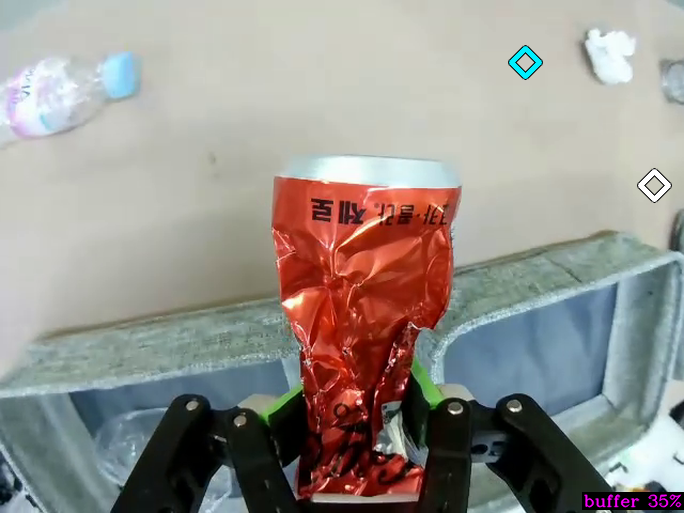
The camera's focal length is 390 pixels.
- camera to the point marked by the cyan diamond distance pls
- 27.6 centimeters
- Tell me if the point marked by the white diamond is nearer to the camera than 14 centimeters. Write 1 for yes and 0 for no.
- 0
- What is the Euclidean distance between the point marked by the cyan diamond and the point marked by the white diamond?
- 21.3 centimeters
